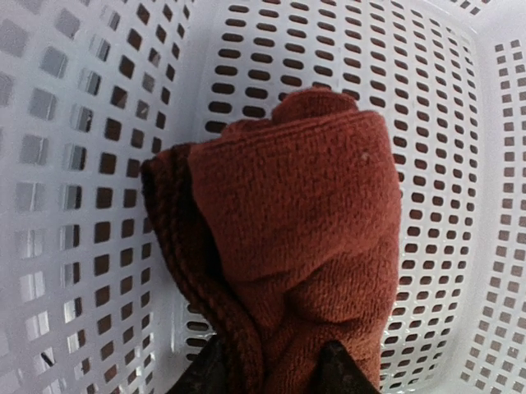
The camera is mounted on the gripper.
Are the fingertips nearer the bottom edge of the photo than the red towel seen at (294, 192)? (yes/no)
Yes.
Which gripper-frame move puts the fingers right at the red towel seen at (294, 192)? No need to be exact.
Right by 0 inches, up by 2 inches, forward by 0 inches.
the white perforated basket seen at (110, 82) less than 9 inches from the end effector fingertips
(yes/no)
Yes.
